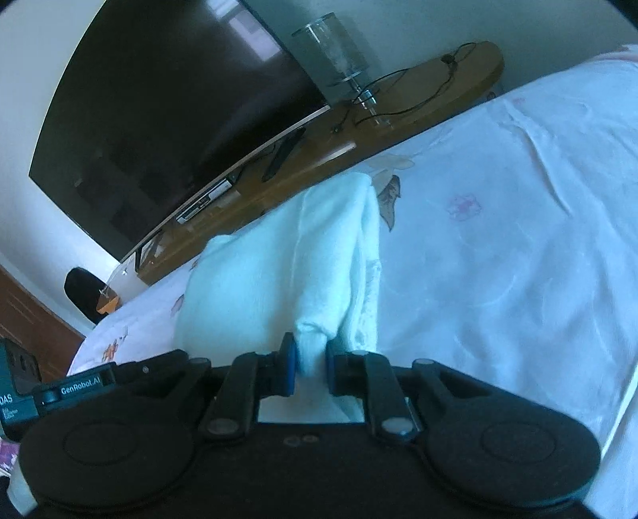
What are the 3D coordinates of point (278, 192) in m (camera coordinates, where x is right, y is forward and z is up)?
(-0.084, 0.687, 0.194)

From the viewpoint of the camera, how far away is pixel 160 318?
0.370 metres

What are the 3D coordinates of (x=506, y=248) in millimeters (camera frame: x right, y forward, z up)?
(112, 146, 15)

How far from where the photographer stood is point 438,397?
2.64 inches

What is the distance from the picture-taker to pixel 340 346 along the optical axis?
0.131 meters

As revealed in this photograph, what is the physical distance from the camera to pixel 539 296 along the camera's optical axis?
0.118m

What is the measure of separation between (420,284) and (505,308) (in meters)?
0.055

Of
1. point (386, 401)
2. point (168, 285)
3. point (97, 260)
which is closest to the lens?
point (386, 401)

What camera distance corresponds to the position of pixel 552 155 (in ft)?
0.510

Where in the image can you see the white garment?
(287,260)

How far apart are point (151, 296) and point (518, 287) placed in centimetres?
51.6

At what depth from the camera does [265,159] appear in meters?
0.839

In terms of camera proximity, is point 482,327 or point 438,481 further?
point 482,327

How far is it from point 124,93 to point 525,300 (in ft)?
3.231

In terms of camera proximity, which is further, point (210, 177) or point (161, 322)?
point (210, 177)

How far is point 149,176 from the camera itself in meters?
0.843

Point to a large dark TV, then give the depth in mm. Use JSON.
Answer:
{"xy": [168, 120], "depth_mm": 692}

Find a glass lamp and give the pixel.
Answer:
(339, 52)

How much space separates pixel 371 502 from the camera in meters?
0.037

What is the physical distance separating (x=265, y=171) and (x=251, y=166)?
0.135 m
